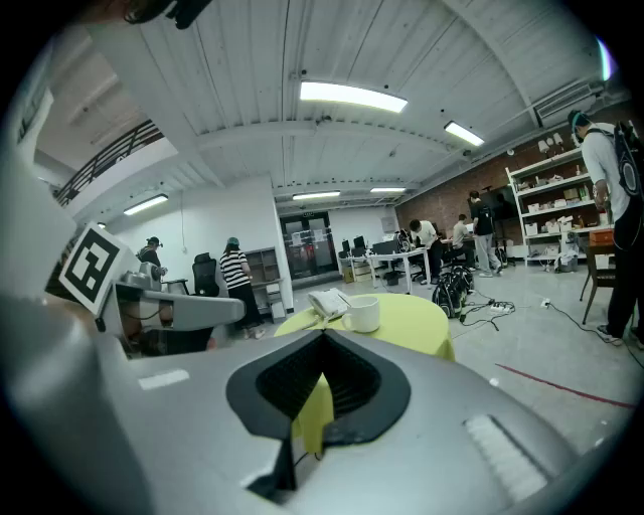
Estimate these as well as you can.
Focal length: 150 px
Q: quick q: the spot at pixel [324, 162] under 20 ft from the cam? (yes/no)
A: yes
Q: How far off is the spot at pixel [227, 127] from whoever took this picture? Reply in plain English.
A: The photo places the spot at pixel [227, 127] at a depth of 5 ft.
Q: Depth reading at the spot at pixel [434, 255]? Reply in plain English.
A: In this image, the depth of the spot at pixel [434, 255] is roughly 8 ft.
